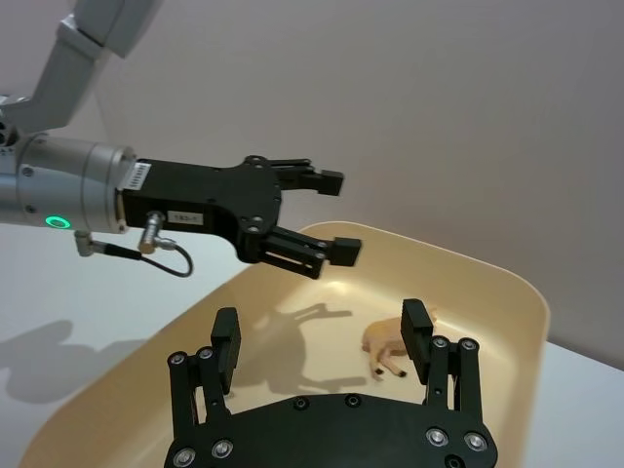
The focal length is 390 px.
Of the surface at (x=388, y=131) and the surface at (x=572, y=191), the one nearer the lens is the surface at (x=572, y=191).
The nearer to the camera, of the surface at (x=97, y=212) and the surface at (x=545, y=139), is the surface at (x=97, y=212).
From the lens, the surface at (x=603, y=191) is about 29.9 centimetres away.
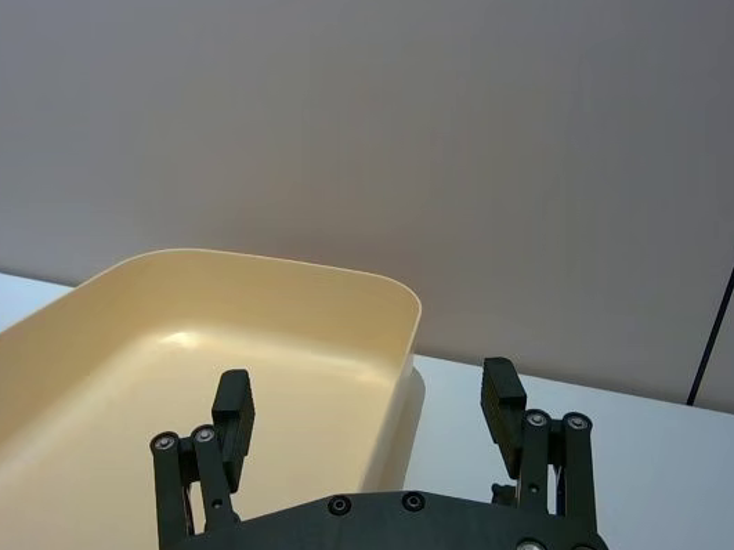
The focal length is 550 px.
Of the surface at (x=647, y=170) and the surface at (x=195, y=289), the one nearer the lens is the surface at (x=647, y=170).
The nearer to the camera, of the surface at (x=379, y=313) and the surface at (x=512, y=427), is the surface at (x=512, y=427).
From the lens, the surface at (x=476, y=332) is about 45.1 centimetres away.
